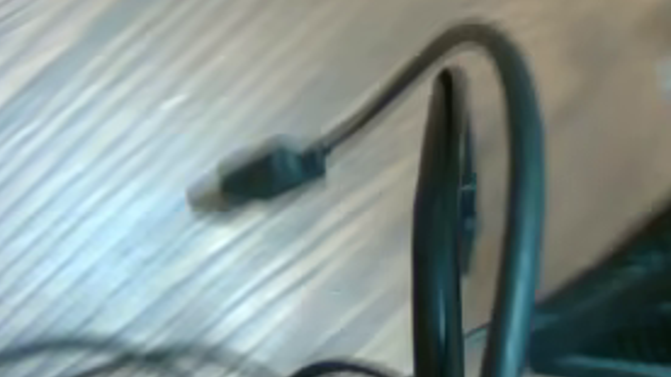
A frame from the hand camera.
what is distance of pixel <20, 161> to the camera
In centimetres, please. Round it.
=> 35
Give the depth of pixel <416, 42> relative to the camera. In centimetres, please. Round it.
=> 41
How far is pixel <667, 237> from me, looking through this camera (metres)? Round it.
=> 0.23
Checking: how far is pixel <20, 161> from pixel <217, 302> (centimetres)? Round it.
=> 10
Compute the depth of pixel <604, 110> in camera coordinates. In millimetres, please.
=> 428
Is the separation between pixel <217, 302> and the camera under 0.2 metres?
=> no
